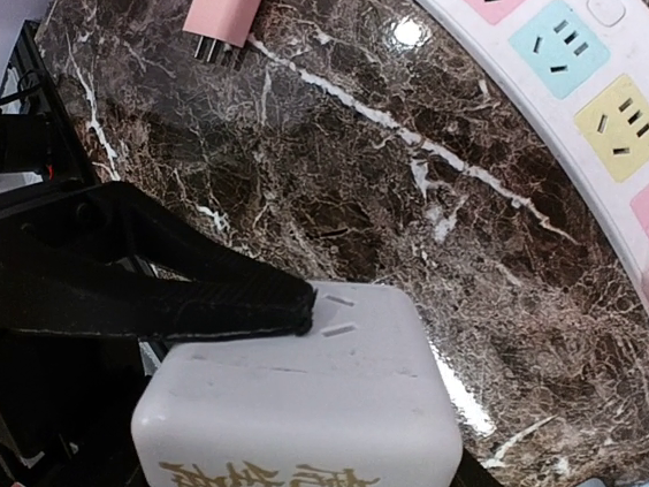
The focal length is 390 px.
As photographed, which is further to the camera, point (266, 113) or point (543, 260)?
point (266, 113)

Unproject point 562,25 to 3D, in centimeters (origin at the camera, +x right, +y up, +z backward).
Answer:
(10.1, 8.9, -12.7)

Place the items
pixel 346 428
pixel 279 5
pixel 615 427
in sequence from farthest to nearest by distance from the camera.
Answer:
pixel 279 5, pixel 615 427, pixel 346 428

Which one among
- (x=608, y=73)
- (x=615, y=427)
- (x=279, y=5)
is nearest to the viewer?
(x=608, y=73)

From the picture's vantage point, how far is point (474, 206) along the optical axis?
187 millimetres

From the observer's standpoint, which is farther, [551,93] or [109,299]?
[551,93]

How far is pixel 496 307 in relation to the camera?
0.19 meters

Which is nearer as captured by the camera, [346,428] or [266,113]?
[346,428]

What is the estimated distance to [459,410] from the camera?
0.676 ft

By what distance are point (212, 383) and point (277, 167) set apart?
0.609 ft

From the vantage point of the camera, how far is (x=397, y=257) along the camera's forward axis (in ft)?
0.69

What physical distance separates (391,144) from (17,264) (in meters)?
0.18

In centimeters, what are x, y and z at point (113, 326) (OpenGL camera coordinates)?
(-4.0, -1.6, -6.7)

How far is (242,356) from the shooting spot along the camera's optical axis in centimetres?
6.8

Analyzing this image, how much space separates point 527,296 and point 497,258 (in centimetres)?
2.5

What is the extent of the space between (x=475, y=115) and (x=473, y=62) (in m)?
0.03

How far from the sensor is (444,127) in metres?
0.19

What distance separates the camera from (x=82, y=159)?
324 mm

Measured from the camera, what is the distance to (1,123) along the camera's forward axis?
27.0cm

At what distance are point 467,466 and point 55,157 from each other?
16.56 inches

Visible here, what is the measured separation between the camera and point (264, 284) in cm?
8.1

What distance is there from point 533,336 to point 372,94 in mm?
153

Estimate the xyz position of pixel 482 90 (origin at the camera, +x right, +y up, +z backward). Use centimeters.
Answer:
(7.9, 7.5, -17.5)
